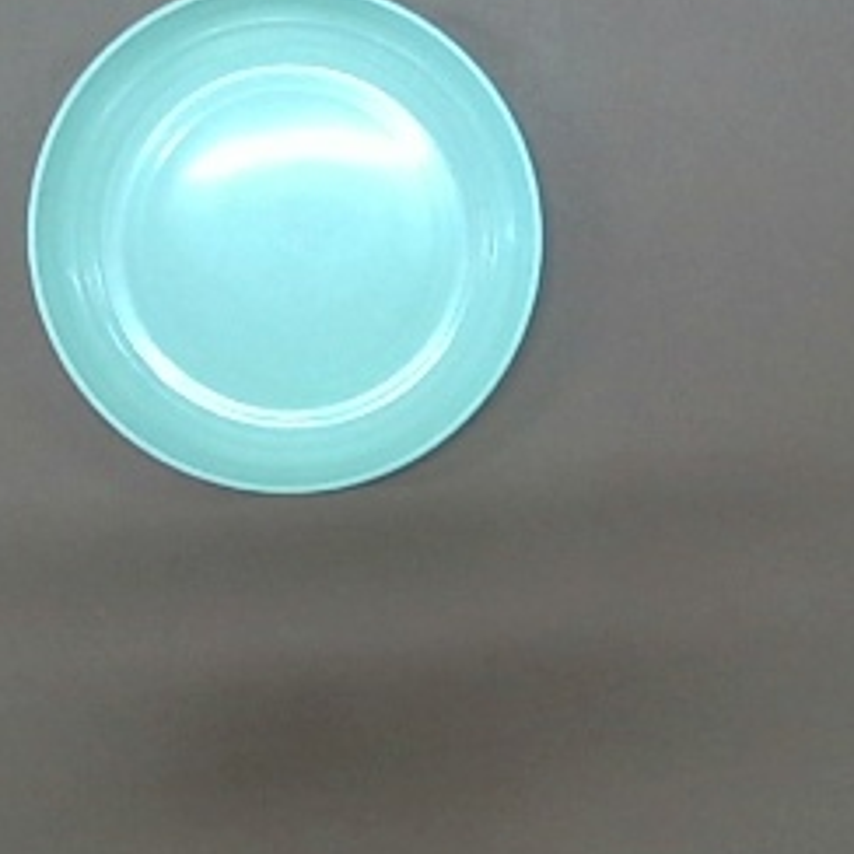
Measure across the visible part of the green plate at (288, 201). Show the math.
True size ≈ 19.7 cm
Edges: (29, 236), (540, 236)
Size in the image = 540 − 29 = 511 px
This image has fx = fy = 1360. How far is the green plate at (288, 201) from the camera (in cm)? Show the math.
Distance from the camera = focal length × true size / size in the image = 1360 × 19.7 / 511 = 52.4 cm
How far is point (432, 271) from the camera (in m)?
0.542
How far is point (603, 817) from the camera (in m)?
0.574
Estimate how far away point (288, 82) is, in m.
0.533
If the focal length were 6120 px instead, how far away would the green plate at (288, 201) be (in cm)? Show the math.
Distance from the camera = focal length × true size / size in the image = 6120 × 19.7 / 511 = 235.9 cm
